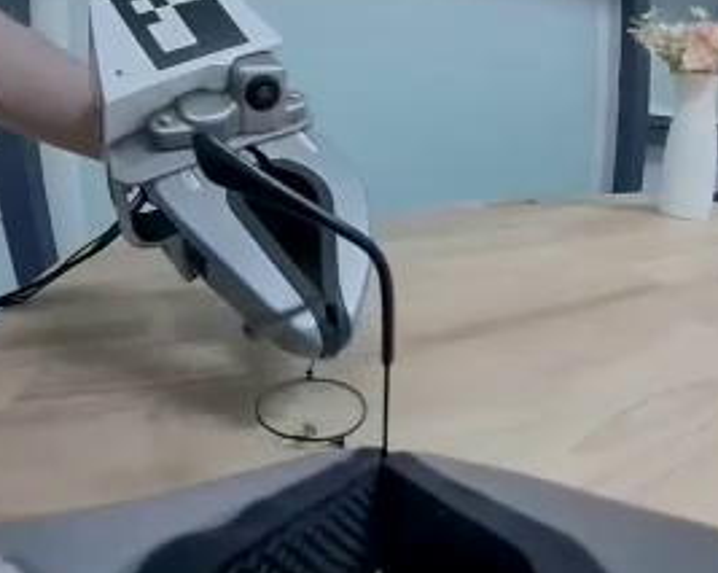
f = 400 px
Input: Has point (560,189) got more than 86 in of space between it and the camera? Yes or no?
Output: no
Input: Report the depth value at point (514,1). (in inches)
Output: 38.2 in
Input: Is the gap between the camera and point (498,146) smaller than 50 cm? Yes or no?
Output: no
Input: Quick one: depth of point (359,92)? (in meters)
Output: 0.950 m
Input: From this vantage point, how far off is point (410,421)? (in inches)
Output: 7.5 in
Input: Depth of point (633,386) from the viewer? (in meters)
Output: 0.197 m
